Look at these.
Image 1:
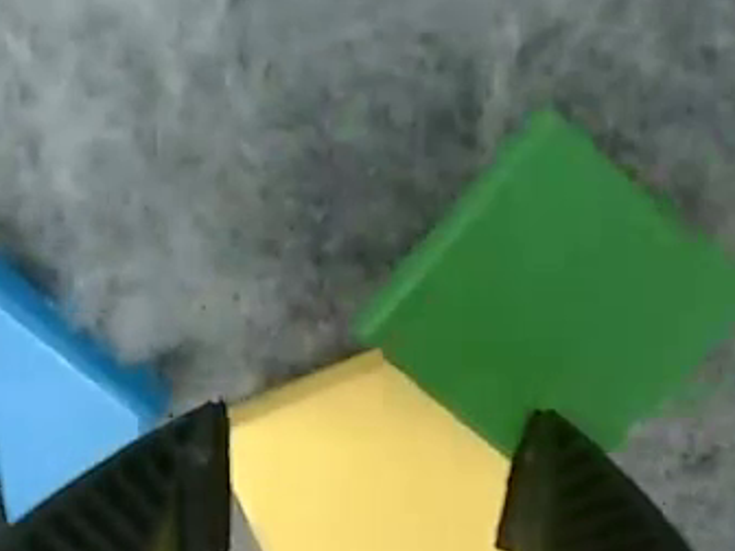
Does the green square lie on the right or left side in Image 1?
Right.

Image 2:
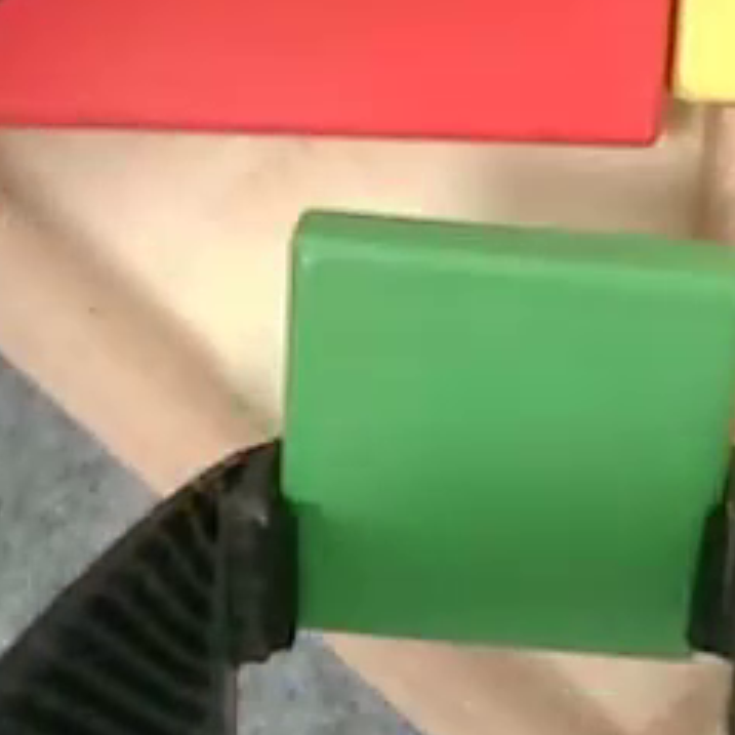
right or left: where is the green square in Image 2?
Right.

